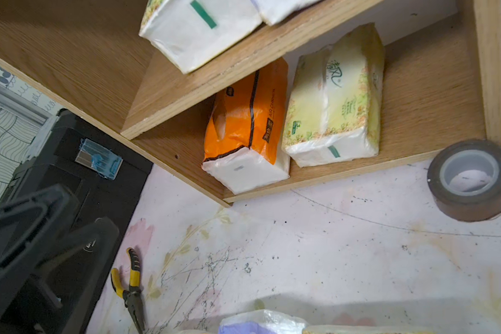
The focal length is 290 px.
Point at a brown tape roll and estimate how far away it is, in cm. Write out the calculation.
Pixel: (473, 202)
Edge pixels: (471, 140), (471, 221)
Size in the image = 221 − 140 = 81 px
Physical size ≈ 6.0 cm
Distance from the camera = focal length × physical size / size in the image = 290 × 6.0 / 81 = 21.5 cm
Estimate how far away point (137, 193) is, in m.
0.602
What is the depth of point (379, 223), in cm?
27.4
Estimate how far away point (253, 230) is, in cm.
37.1
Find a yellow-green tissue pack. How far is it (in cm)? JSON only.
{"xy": [334, 107], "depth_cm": 27.8}
